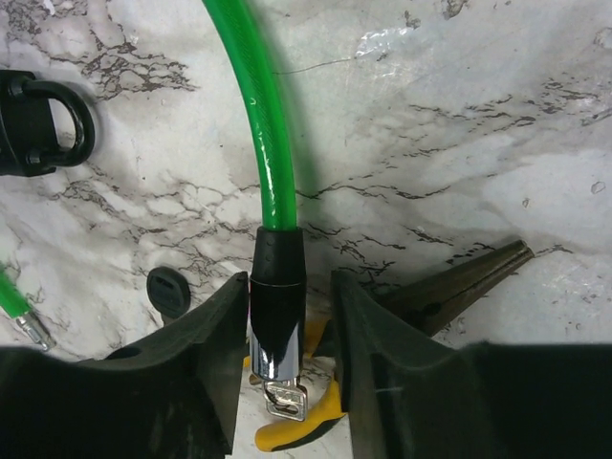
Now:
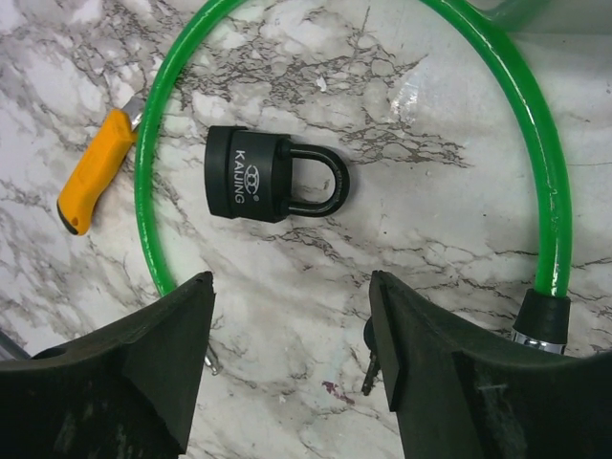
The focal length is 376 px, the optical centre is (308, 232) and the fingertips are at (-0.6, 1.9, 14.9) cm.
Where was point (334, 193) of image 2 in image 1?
[77, 137]
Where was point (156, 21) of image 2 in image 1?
out of view
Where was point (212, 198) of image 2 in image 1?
out of view
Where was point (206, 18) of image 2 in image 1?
out of view
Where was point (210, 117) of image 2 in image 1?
out of view
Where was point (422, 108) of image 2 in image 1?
[140, 22]
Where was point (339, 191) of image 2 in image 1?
[83, 134]
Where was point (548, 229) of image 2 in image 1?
[259, 150]
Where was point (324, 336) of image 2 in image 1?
[124, 300]
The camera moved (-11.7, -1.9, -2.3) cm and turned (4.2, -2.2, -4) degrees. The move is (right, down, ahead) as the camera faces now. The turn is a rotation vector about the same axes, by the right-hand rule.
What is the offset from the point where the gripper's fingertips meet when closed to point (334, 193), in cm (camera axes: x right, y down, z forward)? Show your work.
Same point in image 1: (77, 137)
Lens distortion: small
Without the rotation = (77, 137) rotated by (-4.2, 2.2, 4) degrees = (106, 153)
Disparity in x = 106 - 334 = -228 px
Pixels from centre = 106 - 308 = -202 px
Depth = (focal length × move right - pixels from centre × move ahead) / disparity = (376 × (-11.7) - (-202) × (-2.3)) / (-228) = (-4399.2 - 464.6) / (-228) = -4863.8 / (-228) = 21.3 cm
Right of the camera = (x - centre x) × depth / focal length = (334 - 308) × 21.3 / 376 = 1.5 cm
Down from the camera = (y - centre y) × depth / focal length = (193 - 232) × 21.3 / 376 = -2.2 cm
Offset = (right, down, depth) - fingertips = (1.5, -2.2, 21.3) - (-0.6, 1.9, 14.9) = (2.1, -4.1, 6.4) cm
Between the fingers? no
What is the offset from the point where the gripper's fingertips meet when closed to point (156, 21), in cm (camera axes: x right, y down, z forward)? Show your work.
Same point in image 1: out of view, so can't triangulate
Estimated depth ≈ 26.0 cm
Right of the camera ≈ -10.7 cm
Down from the camera ≈ -14.8 cm
Offset = (right, down, depth) - fingertips = (-10.7, -14.8, 26.0) - (-0.6, 1.9, 14.9) = (-10.1, -16.7, 11.1) cm
Between the fingers? no
